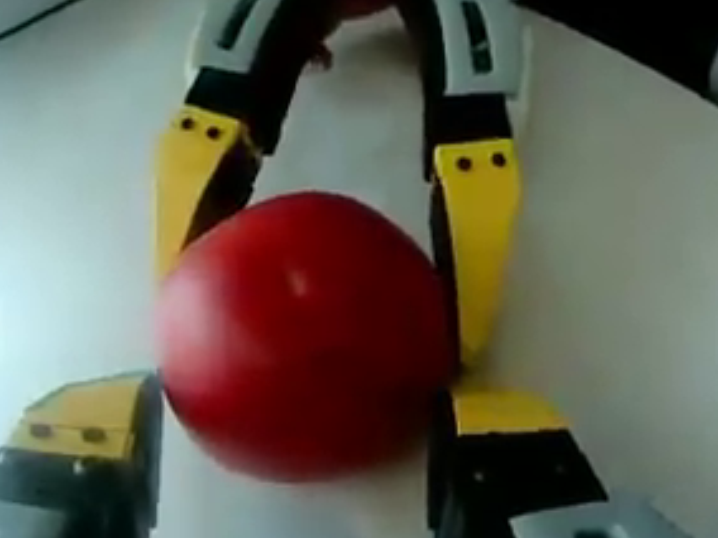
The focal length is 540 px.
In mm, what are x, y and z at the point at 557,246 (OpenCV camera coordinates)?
(64, -5, 165)

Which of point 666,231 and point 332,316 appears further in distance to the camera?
point 666,231

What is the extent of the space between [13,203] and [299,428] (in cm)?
18.5

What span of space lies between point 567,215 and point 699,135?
77 millimetres

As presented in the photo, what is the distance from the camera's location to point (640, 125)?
0.623ft

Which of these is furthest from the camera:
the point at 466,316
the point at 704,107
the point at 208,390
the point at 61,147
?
the point at 61,147

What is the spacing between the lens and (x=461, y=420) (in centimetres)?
9.9

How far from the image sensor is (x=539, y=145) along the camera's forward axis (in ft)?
0.628

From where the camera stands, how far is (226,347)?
0.334 feet

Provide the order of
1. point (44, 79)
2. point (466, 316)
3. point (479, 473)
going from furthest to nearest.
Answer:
point (44, 79), point (466, 316), point (479, 473)

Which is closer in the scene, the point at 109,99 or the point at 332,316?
the point at 332,316

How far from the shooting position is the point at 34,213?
0.655 ft

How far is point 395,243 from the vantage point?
0.381 feet

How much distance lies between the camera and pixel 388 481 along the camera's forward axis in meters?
0.130

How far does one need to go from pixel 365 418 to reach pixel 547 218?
10.0 centimetres

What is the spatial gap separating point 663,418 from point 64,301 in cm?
19.5

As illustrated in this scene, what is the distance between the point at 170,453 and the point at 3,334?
0.084 metres

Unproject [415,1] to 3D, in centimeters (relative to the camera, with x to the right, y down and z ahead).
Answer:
(2.0, -8.4, 15.5)

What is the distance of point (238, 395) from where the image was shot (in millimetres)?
102

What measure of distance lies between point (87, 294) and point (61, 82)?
168mm

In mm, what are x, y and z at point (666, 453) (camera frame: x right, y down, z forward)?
(84, 54, 122)

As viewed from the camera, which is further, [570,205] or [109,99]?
[109,99]

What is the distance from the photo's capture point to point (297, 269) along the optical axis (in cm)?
10.5
